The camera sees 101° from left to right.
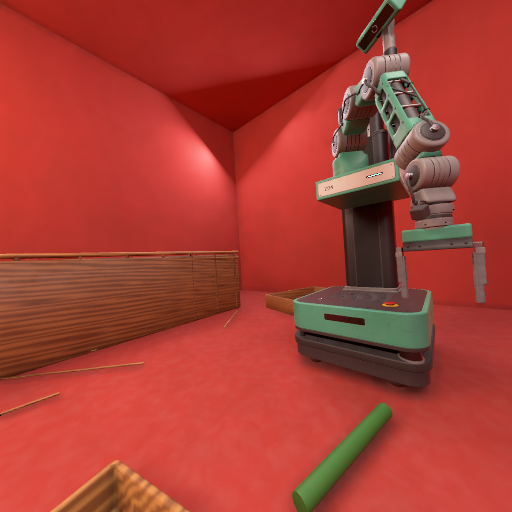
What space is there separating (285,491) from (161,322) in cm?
121.2

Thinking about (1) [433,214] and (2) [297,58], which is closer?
(1) [433,214]

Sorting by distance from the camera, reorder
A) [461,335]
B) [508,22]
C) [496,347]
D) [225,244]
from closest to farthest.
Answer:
[496,347]
[461,335]
[508,22]
[225,244]

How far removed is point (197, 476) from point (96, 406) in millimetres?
460

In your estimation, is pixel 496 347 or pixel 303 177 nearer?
pixel 496 347

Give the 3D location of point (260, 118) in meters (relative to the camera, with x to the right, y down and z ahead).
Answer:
(0.060, -1.819, 2.766)

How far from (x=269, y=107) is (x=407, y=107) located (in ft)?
8.645

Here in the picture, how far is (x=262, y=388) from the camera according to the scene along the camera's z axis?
715 mm

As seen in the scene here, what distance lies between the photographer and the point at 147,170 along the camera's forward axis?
2.163m

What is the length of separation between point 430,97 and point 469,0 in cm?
61.0

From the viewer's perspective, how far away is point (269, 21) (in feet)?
5.535

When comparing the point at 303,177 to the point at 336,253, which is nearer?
the point at 336,253

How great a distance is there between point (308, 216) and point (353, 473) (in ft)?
7.075

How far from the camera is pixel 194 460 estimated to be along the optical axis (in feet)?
1.540

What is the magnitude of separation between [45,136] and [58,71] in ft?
1.882

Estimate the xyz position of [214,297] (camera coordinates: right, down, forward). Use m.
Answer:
(-0.345, 0.345, 1.737)

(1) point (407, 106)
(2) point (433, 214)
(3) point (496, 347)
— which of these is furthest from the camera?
(3) point (496, 347)

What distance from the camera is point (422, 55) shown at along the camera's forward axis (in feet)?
5.445

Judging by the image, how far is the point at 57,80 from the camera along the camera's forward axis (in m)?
1.677

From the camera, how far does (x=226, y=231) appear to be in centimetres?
291.9

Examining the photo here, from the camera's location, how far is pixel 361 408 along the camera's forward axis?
59.6 centimetres

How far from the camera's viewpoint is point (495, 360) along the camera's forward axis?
0.802 metres

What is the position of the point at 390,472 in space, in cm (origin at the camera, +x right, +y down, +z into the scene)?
(26.9, 43.4, 41.9)
